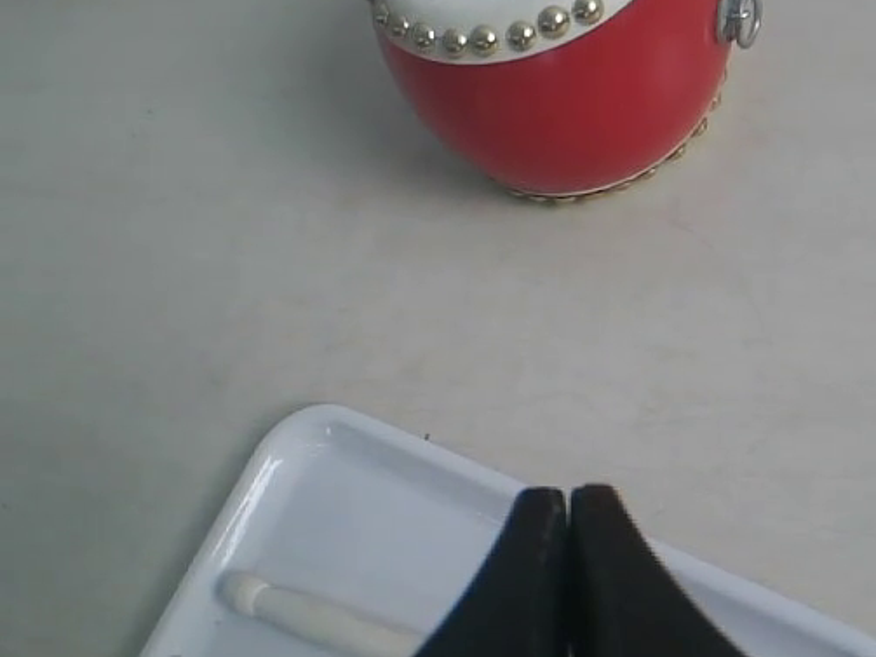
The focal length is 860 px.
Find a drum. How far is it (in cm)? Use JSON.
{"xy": [559, 54], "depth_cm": 29.3}
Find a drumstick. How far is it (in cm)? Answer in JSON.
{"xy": [303, 616], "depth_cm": 32.0}
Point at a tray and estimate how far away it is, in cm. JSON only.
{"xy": [345, 507], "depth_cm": 33.5}
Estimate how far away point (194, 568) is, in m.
0.34
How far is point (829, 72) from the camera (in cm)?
34.8
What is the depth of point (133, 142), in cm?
47.6
